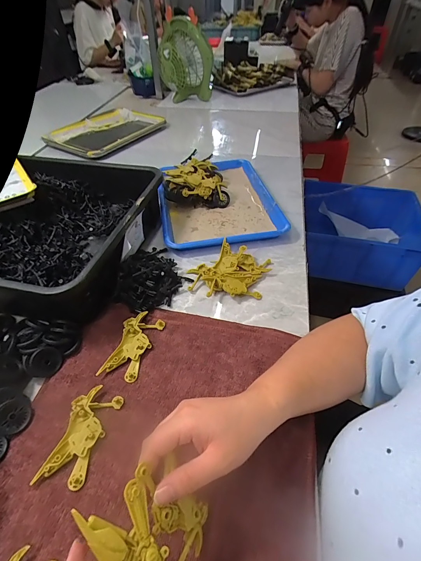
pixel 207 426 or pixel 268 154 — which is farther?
pixel 268 154

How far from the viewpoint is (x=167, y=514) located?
9.06 inches

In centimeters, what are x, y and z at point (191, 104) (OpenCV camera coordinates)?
(-8.3, -76.2, 124.6)

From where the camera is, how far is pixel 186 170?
2.308 ft

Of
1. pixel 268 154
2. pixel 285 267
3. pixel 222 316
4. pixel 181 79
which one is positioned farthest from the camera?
pixel 181 79

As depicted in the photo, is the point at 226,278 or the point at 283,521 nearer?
the point at 283,521

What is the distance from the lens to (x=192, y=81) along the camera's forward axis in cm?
124.5

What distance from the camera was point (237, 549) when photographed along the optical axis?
10.29 inches

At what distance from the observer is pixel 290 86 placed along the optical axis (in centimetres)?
137.8

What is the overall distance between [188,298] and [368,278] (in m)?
0.998

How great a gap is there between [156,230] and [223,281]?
8.96 inches

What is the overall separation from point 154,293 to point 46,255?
0.691 ft

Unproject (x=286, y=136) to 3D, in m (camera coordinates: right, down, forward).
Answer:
(0.266, -0.500, 1.003)

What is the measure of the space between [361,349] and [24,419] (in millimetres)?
410

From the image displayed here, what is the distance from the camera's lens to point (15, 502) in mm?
289

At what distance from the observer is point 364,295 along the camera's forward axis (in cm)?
123.8

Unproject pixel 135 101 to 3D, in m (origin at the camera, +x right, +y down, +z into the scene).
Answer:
(-0.349, -0.833, 1.345)

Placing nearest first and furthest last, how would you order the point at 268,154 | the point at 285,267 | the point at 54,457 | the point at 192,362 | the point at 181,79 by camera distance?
the point at 54,457, the point at 192,362, the point at 285,267, the point at 268,154, the point at 181,79

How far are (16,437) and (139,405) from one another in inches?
5.50

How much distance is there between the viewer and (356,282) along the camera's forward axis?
1.230 meters

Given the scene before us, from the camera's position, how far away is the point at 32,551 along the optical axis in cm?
26.4

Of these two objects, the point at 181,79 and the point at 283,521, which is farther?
the point at 181,79

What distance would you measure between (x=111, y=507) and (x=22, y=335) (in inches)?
9.74
